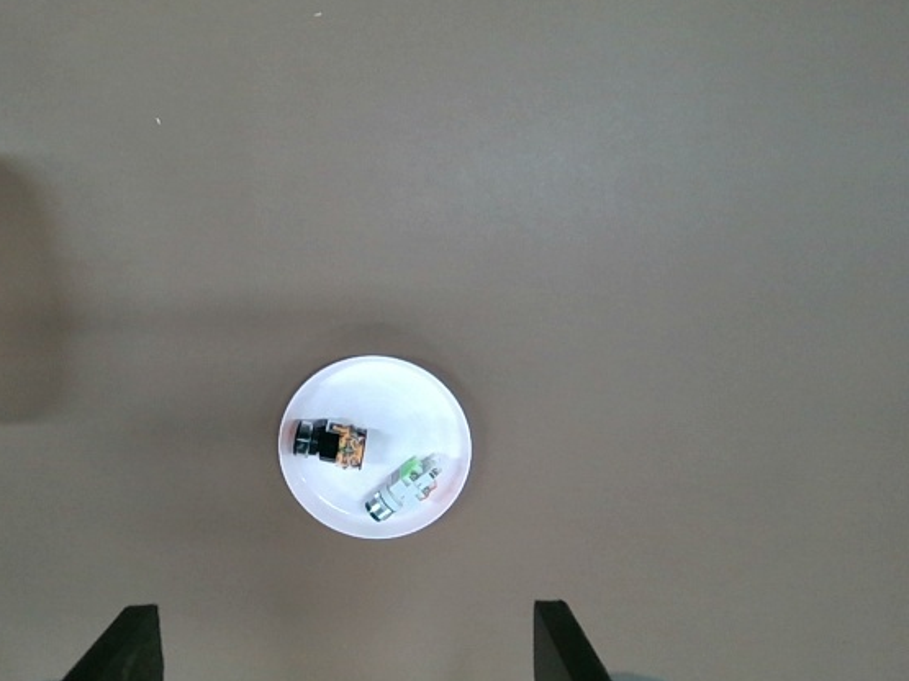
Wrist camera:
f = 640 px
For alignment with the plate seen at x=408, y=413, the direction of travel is right.
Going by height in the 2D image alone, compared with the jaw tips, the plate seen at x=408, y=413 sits higher.
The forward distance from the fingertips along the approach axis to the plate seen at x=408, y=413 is 442 mm.
